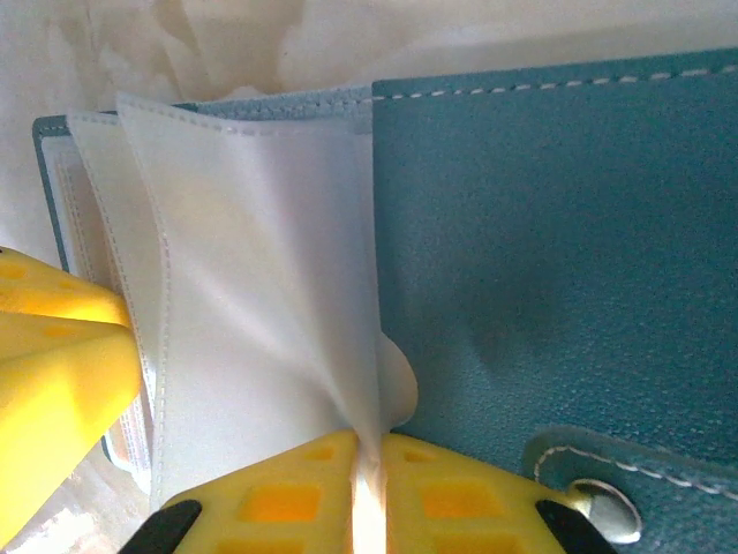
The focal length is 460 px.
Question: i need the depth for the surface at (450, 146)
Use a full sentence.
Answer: Seen from the camera, the surface at (450, 146) lies at a depth of 6.8 centimetres.

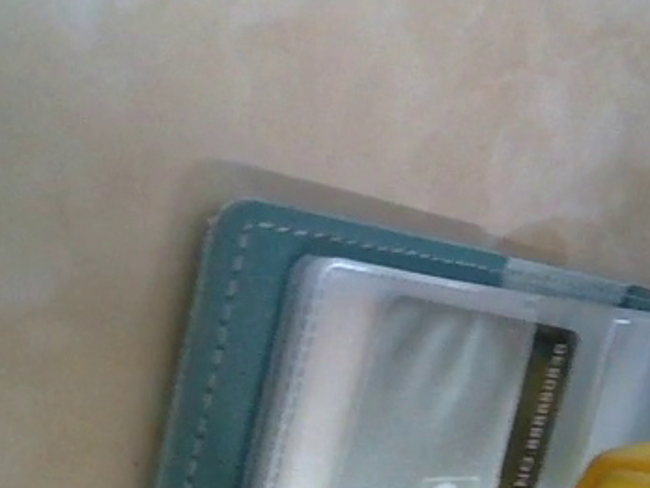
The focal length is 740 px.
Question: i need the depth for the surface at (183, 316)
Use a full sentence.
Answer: Seen from the camera, the surface at (183, 316) lies at a depth of 9.2 centimetres.

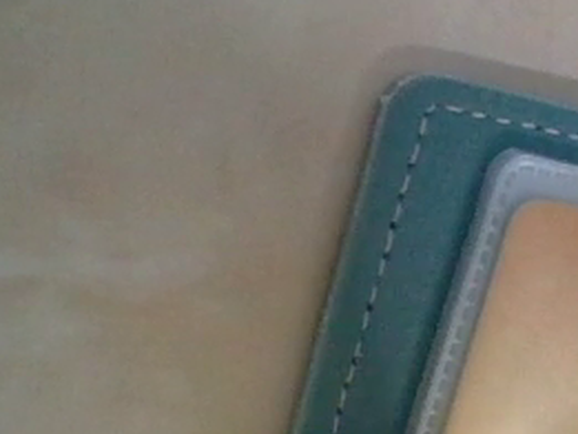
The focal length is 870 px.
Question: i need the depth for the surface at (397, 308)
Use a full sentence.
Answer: Seen from the camera, the surface at (397, 308) lies at a depth of 9.1 centimetres.

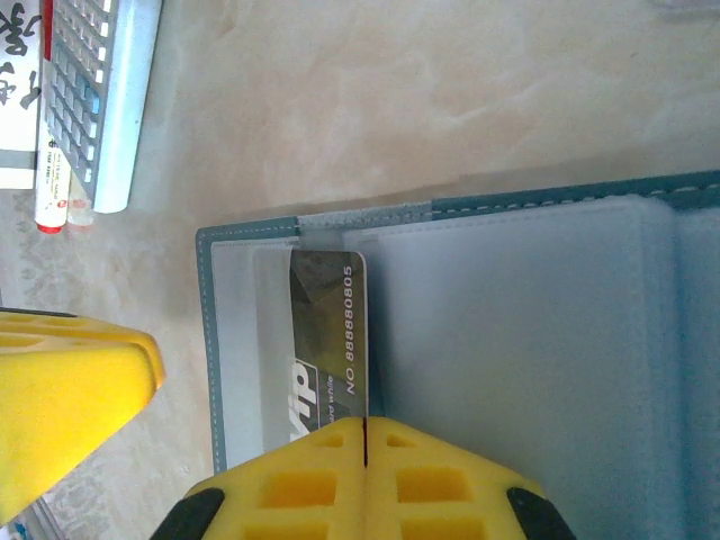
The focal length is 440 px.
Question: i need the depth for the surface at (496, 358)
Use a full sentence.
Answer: Seen from the camera, the surface at (496, 358) lies at a depth of 8.3 centimetres.

